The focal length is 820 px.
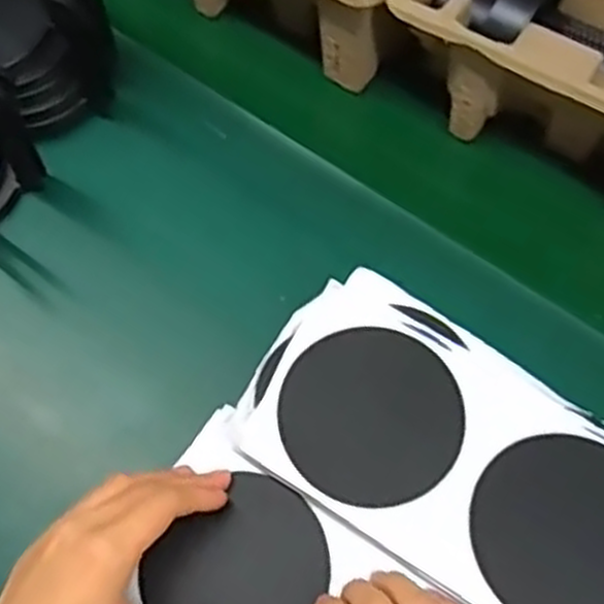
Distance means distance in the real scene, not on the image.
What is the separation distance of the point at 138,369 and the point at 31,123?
0.19 metres

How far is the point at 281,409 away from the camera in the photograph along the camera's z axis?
0.44m

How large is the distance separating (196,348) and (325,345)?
0.12 m

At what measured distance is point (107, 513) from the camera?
1.266ft

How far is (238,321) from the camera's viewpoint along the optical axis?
0.54 metres

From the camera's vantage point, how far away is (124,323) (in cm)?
55.1

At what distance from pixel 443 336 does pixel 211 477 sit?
147 millimetres

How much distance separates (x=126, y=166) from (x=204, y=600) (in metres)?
0.30

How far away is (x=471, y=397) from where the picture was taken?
1.430 ft

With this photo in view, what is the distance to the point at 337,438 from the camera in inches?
17.00

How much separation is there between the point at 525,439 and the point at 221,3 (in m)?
0.41

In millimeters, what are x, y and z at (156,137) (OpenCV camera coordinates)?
(-105, -119, 582)

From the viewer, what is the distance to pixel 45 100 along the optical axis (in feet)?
1.85

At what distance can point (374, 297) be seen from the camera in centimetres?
46.8

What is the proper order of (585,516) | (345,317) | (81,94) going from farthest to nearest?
(81,94) → (345,317) → (585,516)

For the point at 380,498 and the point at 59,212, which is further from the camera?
the point at 59,212

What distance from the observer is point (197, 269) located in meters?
0.56

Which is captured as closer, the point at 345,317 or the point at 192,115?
the point at 345,317

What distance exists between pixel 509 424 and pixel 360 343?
87mm

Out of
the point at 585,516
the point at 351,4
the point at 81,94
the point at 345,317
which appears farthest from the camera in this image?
the point at 81,94

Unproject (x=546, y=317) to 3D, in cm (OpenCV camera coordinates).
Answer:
(15.6, 1.0, 53.5)

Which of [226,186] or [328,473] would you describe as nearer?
[328,473]

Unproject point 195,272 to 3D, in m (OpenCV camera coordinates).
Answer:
(-0.074, -0.020, 0.563)
